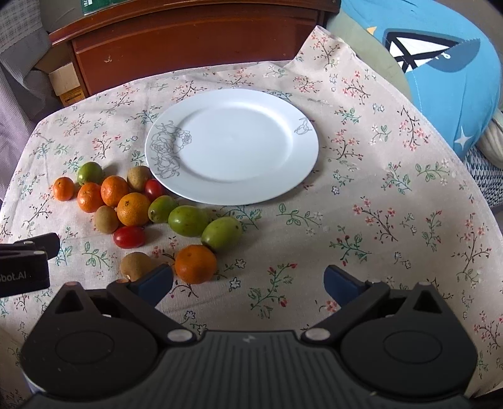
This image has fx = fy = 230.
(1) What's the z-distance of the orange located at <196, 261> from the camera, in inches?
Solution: 6.9
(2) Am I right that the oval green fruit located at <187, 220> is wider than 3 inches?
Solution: Nope.
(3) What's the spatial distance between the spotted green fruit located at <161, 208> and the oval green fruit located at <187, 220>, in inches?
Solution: 1.2
